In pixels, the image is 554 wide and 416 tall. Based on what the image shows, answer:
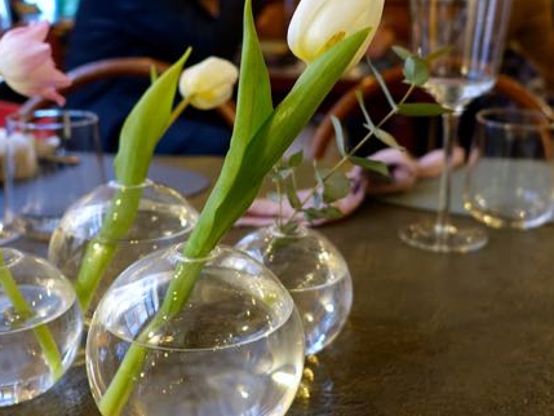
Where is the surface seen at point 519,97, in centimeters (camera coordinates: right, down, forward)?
(37, -17, 113)

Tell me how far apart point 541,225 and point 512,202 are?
35mm

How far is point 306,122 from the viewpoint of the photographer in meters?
0.31

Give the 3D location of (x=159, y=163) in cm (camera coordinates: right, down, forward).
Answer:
(-15, -6, 92)

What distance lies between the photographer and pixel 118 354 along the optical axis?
13.1 inches

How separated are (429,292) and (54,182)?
13.2 inches

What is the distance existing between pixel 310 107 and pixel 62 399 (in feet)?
0.72

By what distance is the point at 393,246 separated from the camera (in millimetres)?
659

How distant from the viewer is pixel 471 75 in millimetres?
701

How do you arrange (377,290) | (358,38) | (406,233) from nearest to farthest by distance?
(358,38) < (377,290) < (406,233)

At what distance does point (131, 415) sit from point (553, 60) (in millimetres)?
2096

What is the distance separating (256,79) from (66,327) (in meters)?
0.18

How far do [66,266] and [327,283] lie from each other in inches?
6.8

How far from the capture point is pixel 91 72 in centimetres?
117

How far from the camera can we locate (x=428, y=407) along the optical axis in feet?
1.35

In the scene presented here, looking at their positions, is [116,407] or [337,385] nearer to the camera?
[116,407]

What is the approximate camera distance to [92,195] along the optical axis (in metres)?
0.48

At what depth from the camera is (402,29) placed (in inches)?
127

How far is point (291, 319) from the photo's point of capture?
0.35 meters

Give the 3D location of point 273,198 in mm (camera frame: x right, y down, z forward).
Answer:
(-3, -6, 454)

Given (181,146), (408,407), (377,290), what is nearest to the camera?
(408,407)

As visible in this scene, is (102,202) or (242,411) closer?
(242,411)

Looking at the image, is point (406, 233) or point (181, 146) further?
point (181, 146)
